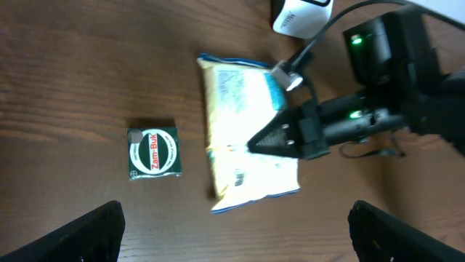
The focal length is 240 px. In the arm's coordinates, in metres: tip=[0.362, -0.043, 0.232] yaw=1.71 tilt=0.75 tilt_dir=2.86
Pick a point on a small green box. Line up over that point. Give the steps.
Small green box: pixel (152, 142)
Where the gripper would land: (168, 191)
Error right in the image ≈ -0.026 m
Error up in the image ≈ 0.060 m
Image right, in the arm's axes = (cos(yaw), sin(yaw)) = (cos(1.71), sin(1.71)) = (-0.139, 0.990)
Image up, in the arm's axes = (-sin(yaw), cos(yaw)) = (-0.990, -0.139)
Move = error right × image right + error up × image up = -0.026 × (-0.139, 0.990) + 0.060 × (-0.990, -0.139) = (-0.056, -0.034) m
New position = tip + move = (0.362, -0.043) + (-0.056, -0.034) = (0.306, -0.077) m
Length of the move = √((-0.056)² + (-0.034)²) = 0.066 m
Lined up to begin with (within 0.02 m)? 0.066 ≥ 0.02, so no
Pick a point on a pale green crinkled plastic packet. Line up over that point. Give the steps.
Pale green crinkled plastic packet: pixel (254, 175)
Where the gripper would land: (168, 191)
Error right in the image ≈ 0.110 m
Error up in the image ≈ 0.022 m
Image right, in the arm's axes = (cos(yaw), sin(yaw)) = (cos(1.71), sin(1.71)) = (-0.139, 0.990)
Image up, in the arm's axes = (-sin(yaw), cos(yaw)) = (-0.990, -0.139)
Move = error right × image right + error up × image up = 0.110 × (-0.139, 0.990) + 0.022 × (-0.990, -0.139) = (-0.037, 0.106) m
New position = tip + move = (0.362, -0.043) + (-0.037, 0.106) = (0.325, 0.063) m
Length of the move = √((-0.037)² + 0.106²) = 0.112 m
Lined up to begin with (within 0.02 m)? 0.112 ≥ 0.02, so no
